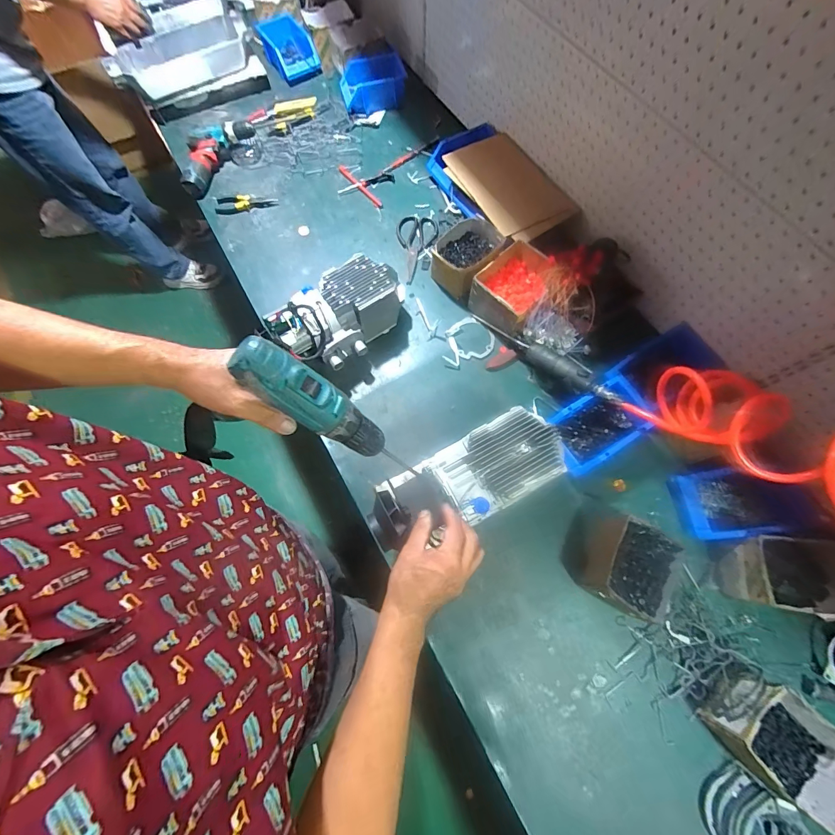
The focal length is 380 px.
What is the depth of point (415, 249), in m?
0.92
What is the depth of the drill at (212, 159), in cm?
99.0
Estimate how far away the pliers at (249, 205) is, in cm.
98.0
